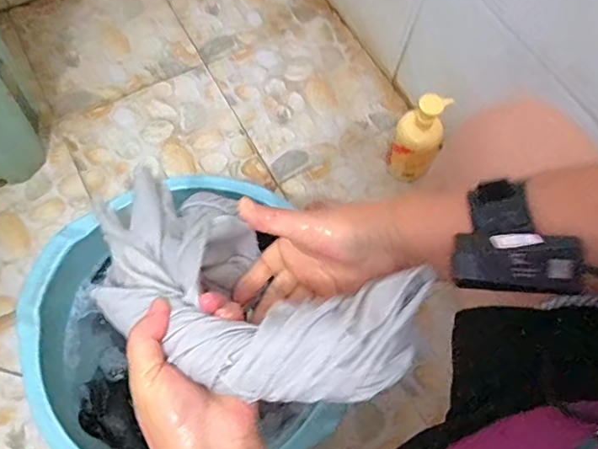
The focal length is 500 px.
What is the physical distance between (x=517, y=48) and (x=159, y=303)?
2.019 feet

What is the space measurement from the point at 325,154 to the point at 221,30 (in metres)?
0.36

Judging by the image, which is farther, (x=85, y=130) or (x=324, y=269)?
(x=85, y=130)

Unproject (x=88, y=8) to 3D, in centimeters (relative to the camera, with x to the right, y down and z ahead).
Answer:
(-43.7, -44.6, 101.1)

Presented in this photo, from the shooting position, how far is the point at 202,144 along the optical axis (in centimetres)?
92.1

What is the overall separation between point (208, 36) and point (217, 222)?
77.1 cm

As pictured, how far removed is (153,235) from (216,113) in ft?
2.05

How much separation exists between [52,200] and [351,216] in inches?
27.07

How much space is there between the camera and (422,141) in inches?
31.68

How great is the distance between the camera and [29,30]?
99.3 cm

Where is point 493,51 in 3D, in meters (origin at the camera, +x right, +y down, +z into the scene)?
(0.285, -0.252, 0.728)

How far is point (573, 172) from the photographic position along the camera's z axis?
326 millimetres

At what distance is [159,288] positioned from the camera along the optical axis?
0.33 metres

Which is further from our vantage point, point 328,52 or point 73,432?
point 328,52

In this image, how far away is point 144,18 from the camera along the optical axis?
101.9 cm

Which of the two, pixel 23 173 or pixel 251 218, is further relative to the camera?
pixel 23 173

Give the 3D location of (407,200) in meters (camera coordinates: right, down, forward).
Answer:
(0.077, -0.017, 0.355)

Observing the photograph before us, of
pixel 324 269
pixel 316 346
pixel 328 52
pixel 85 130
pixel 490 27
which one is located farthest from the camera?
pixel 328 52

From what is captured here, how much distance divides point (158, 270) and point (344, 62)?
785 mm

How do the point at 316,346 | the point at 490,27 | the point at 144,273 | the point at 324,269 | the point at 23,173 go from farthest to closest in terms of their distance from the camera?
1. the point at 23,173
2. the point at 490,27
3. the point at 324,269
4. the point at 144,273
5. the point at 316,346

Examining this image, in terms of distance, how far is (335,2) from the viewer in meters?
1.05

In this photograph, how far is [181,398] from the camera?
287 millimetres

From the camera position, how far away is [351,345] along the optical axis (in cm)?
28.3
